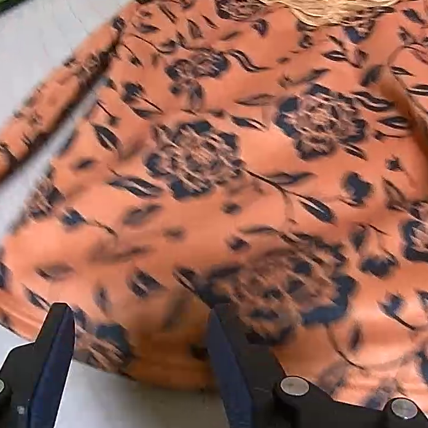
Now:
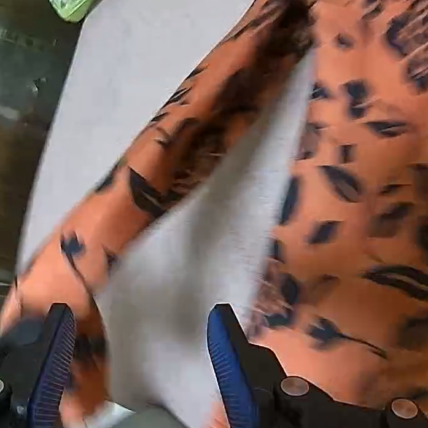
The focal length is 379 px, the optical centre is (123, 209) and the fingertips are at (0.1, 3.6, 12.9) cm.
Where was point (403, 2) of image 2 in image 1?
[189, 52]
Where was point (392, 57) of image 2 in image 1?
[165, 77]
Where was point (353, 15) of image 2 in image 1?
[149, 50]
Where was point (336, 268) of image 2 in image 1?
[88, 182]
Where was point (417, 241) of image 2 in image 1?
[145, 163]
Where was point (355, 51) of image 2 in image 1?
[141, 68]
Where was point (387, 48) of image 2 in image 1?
[164, 72]
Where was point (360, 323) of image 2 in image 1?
[98, 212]
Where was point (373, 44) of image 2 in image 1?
[156, 68]
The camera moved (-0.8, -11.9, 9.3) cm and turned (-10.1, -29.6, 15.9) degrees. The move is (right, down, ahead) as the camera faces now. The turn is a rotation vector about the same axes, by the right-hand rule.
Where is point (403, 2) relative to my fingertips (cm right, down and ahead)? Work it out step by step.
Same point in image 1: (189, 52)
Lens distortion: too large to triangulate
Depth ≈ 15.2 cm
Right of the camera ≈ 16.5 cm
Down from the camera ≈ -12.2 cm
Offset = (right, down, depth) − fingertips = (16.5, -12.2, 15.2) − (0.1, 3.6, 12.9) = (16.4, -15.8, 2.3) cm
Between the fingers? no
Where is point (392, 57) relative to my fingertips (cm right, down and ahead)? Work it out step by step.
Same point in image 1: (165, 77)
Lens distortion: too large to triangulate
Depth ≈ 15.7 cm
Right of the camera ≈ 14.8 cm
Down from the camera ≈ -8.4 cm
Offset = (right, down, depth) − fingertips = (14.8, -8.4, 15.7) − (0.1, 3.6, 12.9) = (14.7, -12.0, 2.8) cm
Between the fingers? no
